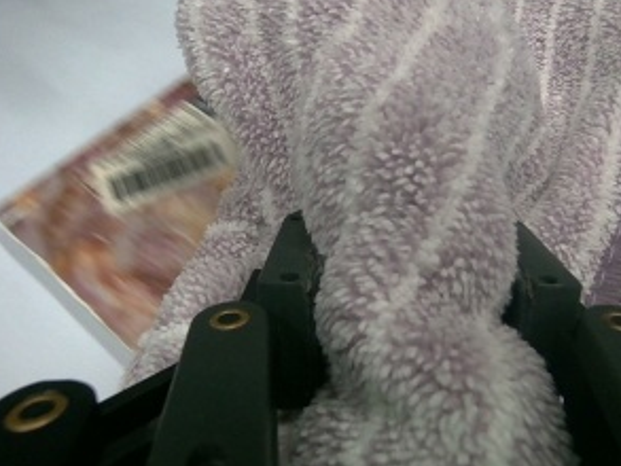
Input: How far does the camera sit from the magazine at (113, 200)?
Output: 0.133 m
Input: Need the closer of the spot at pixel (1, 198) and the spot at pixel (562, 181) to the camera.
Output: the spot at pixel (562, 181)
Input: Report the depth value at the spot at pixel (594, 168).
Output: 0.096 m
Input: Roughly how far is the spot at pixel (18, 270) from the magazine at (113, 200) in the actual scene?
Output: 0.030 m
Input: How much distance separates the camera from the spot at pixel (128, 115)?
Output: 0.156 m
